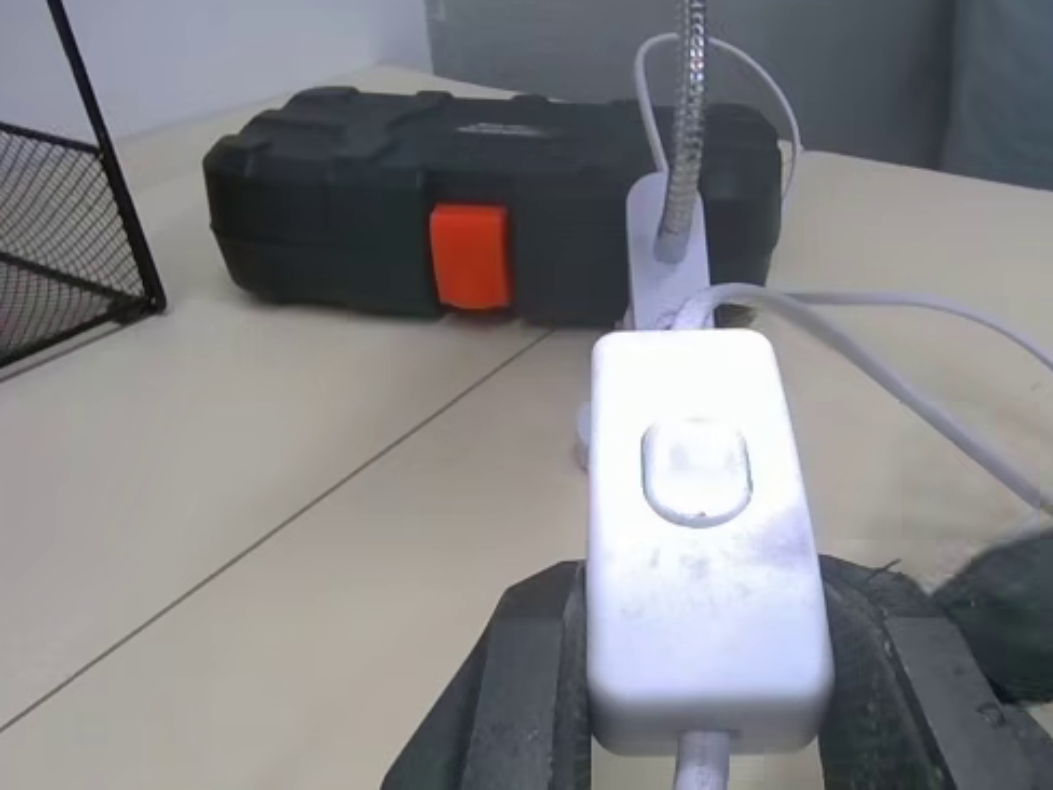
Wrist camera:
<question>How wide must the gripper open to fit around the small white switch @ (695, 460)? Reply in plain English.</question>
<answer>Looks like 0.011 m.</answer>
